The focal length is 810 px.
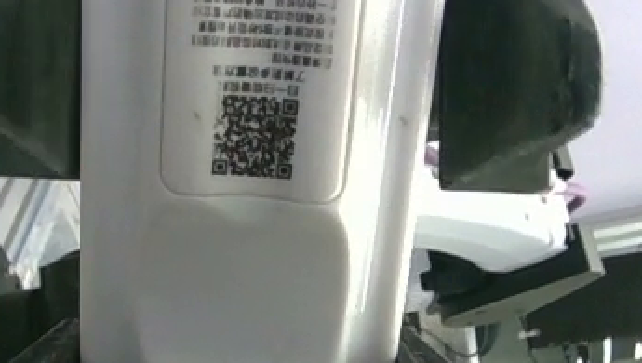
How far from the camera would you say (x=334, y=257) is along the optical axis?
0.110 m

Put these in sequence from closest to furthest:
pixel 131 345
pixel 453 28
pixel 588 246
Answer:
pixel 131 345 < pixel 453 28 < pixel 588 246

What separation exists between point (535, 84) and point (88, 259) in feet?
0.223

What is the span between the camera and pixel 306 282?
0.361 ft

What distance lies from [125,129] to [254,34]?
0.021m

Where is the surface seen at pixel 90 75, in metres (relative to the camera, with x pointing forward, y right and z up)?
(0.106, -0.031, 0.014)

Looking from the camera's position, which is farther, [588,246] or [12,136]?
[588,246]

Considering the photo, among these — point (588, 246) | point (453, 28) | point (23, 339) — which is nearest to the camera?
point (453, 28)

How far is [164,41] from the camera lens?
0.101m

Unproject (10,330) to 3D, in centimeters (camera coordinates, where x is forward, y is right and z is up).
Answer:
(53.7, -21.8, -10.4)

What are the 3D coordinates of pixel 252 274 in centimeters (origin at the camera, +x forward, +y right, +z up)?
(10.9, -1.0, -1.3)

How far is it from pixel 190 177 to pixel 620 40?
30.87 inches

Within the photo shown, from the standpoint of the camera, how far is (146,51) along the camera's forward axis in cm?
10.1

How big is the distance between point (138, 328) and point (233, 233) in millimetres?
19

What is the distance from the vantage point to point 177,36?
101mm

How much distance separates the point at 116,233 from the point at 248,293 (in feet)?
0.065

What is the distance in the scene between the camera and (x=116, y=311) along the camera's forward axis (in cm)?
11.0

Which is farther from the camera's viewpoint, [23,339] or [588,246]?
[23,339]

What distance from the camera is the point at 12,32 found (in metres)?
0.112

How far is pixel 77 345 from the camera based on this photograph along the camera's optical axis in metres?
0.126

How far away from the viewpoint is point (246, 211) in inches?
4.20
